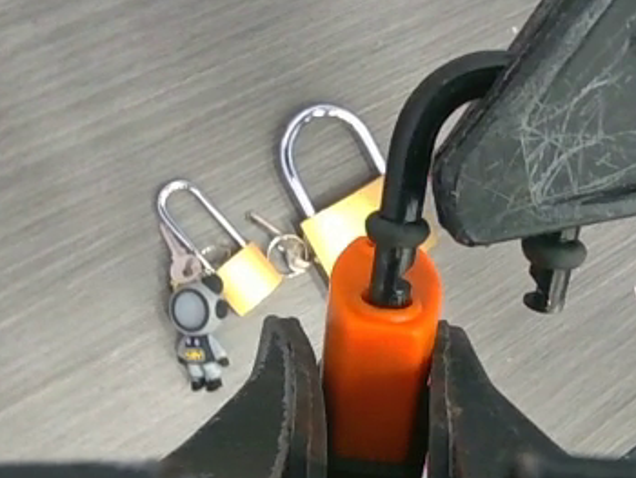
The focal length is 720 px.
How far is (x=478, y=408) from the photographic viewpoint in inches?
3.71

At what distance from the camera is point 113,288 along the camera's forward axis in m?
0.357

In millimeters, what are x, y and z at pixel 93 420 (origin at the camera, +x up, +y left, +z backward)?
(-88, 107, -354)

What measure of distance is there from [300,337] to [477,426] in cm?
5.3

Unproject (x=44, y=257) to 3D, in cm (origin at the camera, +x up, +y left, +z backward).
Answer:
(-0.9, 12.7, -34.7)

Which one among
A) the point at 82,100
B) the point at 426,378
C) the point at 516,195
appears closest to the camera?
the point at 516,195

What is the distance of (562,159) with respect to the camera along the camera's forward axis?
0.095 metres

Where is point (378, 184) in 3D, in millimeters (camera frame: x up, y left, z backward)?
(29, -33, -386)

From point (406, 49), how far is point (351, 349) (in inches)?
12.73

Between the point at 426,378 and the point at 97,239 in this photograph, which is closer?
the point at 426,378

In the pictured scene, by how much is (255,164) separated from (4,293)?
0.133 metres

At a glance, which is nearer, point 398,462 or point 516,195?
point 516,195

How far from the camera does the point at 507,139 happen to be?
0.094 metres

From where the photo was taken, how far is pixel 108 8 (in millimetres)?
355

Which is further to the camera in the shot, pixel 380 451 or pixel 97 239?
pixel 97 239

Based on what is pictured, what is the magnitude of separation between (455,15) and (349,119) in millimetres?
98

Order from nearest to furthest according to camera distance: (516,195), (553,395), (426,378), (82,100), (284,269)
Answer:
(516,195), (426,378), (82,100), (284,269), (553,395)

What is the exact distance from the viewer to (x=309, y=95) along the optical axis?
0.389 meters

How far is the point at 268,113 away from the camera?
0.381m

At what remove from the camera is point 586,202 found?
96mm

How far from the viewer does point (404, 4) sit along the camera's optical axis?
40.7 centimetres

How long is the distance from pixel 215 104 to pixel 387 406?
0.918 feet

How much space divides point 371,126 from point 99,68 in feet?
0.472
